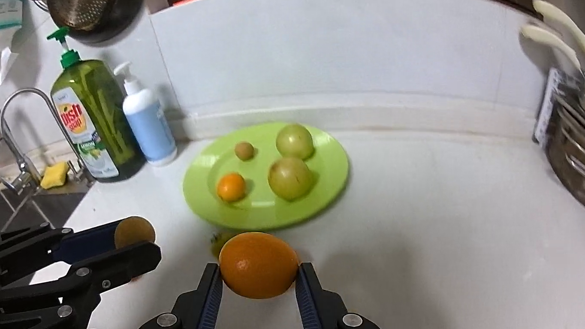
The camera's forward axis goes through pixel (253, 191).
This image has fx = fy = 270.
> so where's the green dish-soap bottle relative to the camera? x, y, z please, in inches, axes x right, y down, z forward.
-10.3, -6.2, 12.5
